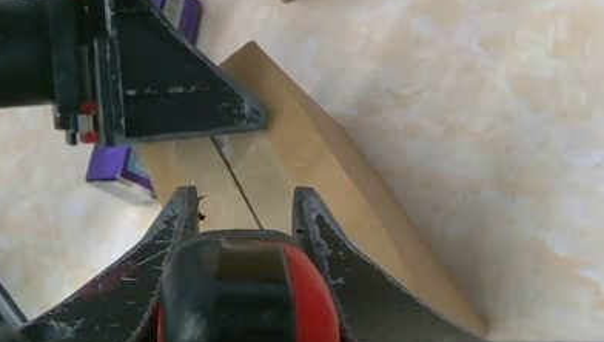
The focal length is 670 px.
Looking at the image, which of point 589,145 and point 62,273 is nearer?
point 589,145

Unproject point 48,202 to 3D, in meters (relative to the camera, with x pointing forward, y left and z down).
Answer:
(0.593, 0.228, 0.028)

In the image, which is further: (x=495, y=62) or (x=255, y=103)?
(x=495, y=62)

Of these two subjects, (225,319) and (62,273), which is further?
(62,273)

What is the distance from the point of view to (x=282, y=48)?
0.527 metres

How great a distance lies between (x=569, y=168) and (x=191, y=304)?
0.356 meters

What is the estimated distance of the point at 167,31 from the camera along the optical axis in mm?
309

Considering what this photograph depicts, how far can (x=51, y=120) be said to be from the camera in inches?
25.00

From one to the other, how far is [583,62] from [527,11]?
54 millimetres

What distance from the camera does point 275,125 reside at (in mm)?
346

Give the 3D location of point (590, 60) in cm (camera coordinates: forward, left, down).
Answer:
(40.7, -17.5, -6.7)

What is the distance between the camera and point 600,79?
401 millimetres

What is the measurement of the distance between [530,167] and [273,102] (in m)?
0.162

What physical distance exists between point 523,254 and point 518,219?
2.1cm

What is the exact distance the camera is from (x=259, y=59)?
0.370 m

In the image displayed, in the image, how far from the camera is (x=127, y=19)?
0.301 meters

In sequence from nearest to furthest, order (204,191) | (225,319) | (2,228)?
1. (225,319)
2. (204,191)
3. (2,228)

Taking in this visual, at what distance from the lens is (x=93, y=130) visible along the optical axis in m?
0.314

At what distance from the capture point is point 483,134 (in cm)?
42.4

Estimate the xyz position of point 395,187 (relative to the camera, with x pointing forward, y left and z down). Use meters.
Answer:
(0.439, -0.060, 0.010)

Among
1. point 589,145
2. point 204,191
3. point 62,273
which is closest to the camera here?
point 204,191

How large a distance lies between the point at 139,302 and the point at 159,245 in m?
0.024
